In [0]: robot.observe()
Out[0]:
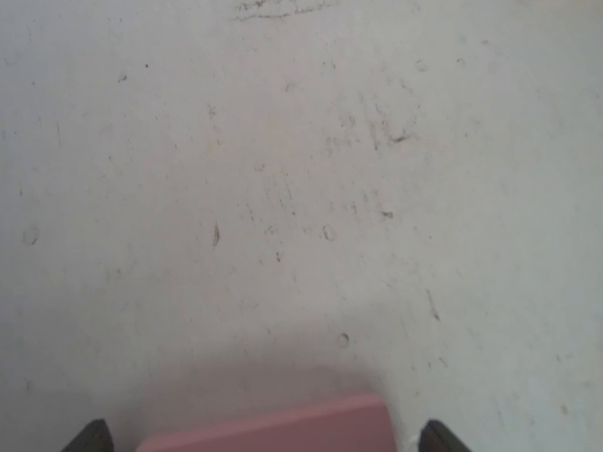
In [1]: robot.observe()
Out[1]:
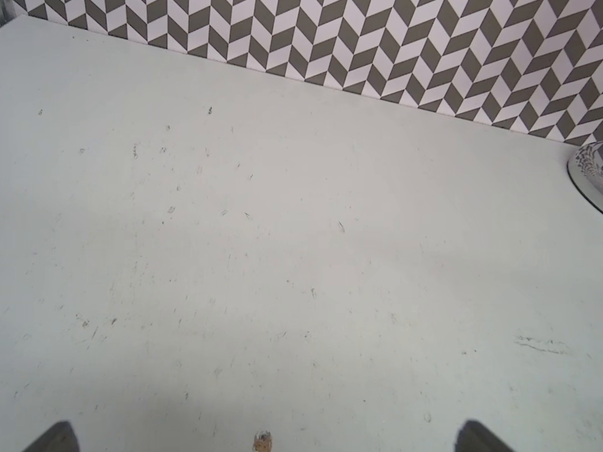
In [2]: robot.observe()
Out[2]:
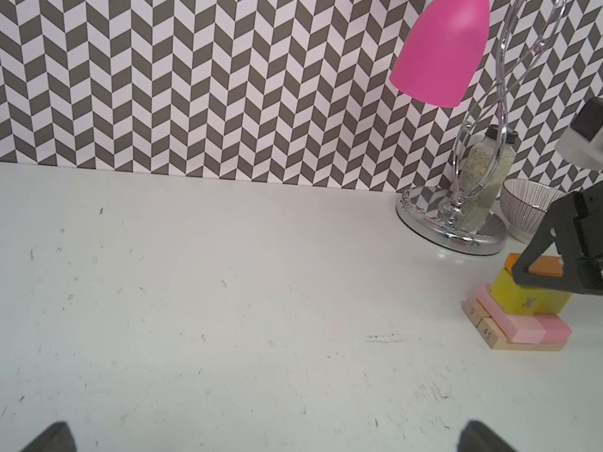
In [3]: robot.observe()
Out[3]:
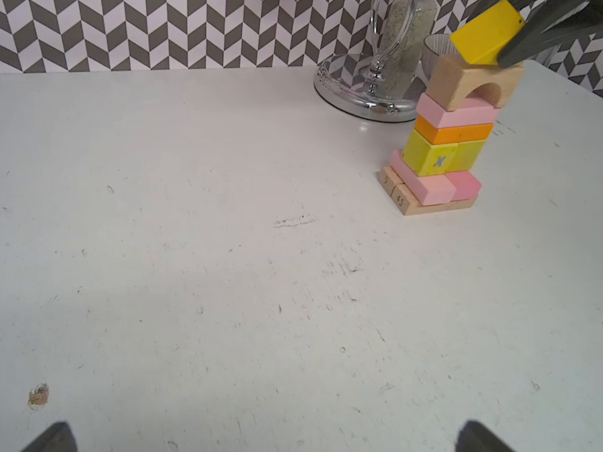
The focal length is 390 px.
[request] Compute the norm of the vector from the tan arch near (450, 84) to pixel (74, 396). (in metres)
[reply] Approximately 0.322m.
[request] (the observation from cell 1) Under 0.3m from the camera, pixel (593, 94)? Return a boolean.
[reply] False
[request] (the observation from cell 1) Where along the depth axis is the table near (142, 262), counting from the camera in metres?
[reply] It's 0.244m away.
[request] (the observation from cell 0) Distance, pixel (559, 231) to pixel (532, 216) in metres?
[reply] About 0.009m, straight-line.
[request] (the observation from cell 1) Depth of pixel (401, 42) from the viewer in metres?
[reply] About 0.467m.
